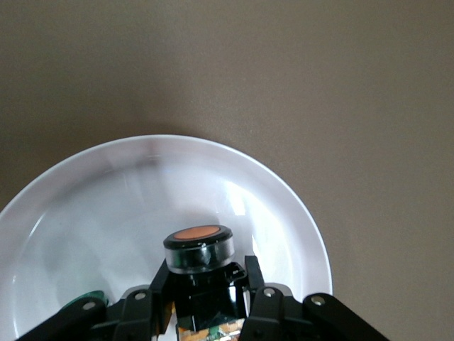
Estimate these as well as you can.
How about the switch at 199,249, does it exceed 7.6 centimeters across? Nope
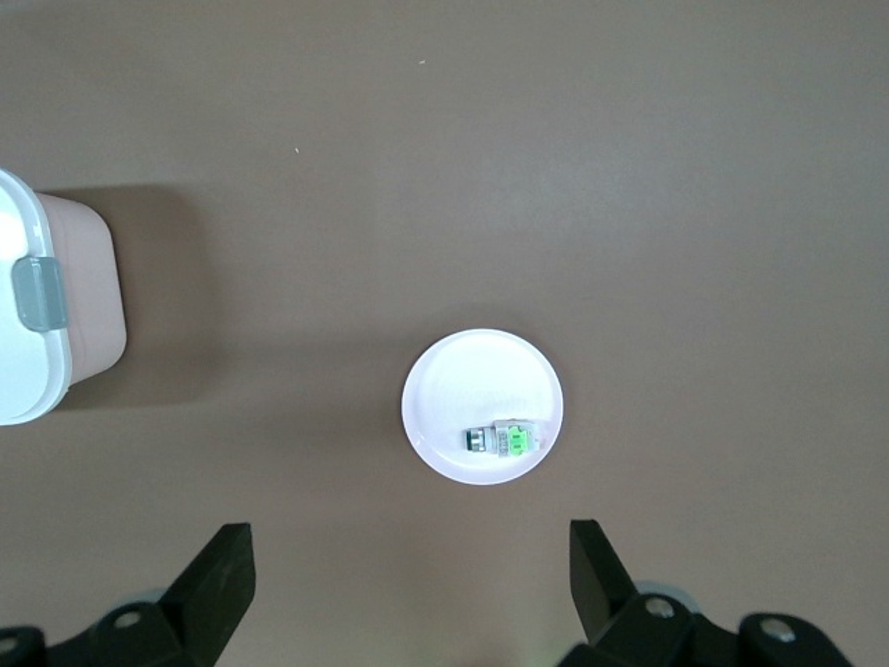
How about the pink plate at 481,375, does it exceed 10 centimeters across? Yep
